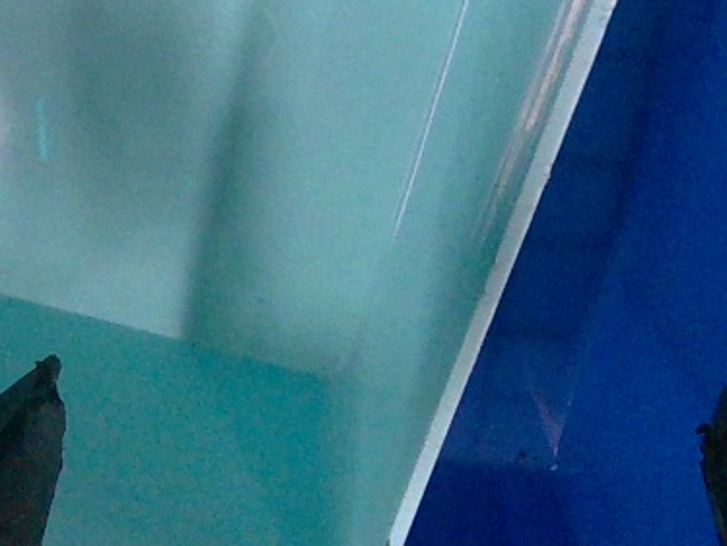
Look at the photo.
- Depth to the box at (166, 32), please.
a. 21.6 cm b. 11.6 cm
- a. 21.6 cm
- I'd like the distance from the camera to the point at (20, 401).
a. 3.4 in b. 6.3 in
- a. 3.4 in
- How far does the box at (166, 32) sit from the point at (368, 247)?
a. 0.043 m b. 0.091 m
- b. 0.091 m
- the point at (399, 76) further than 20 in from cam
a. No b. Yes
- a. No
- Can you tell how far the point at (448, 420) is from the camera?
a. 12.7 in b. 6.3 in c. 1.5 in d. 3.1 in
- b. 6.3 in
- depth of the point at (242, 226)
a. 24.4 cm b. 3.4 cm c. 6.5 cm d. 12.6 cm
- a. 24.4 cm
